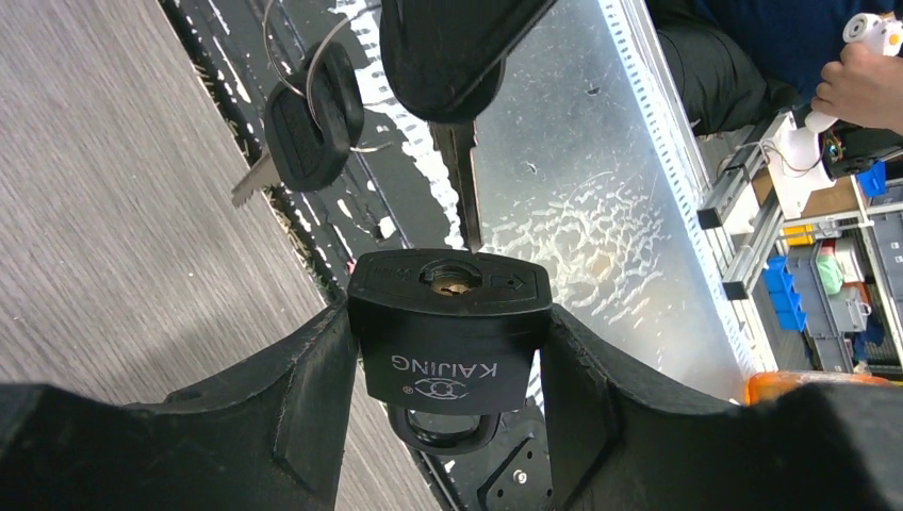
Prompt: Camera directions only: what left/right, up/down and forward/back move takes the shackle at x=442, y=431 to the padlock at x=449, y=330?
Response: right 0.3 centimeters, up 4.7 centimeters, back 5.4 centimeters

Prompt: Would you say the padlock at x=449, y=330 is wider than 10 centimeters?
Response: no

